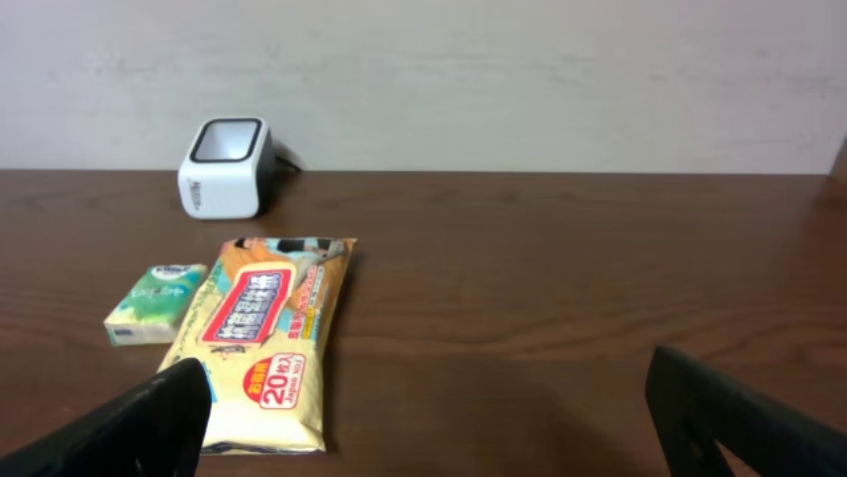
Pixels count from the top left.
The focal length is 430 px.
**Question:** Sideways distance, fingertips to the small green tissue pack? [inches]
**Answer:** left 8.0

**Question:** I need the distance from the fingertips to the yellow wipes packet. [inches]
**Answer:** 8.7

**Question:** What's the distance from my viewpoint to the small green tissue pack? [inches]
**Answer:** 12.3

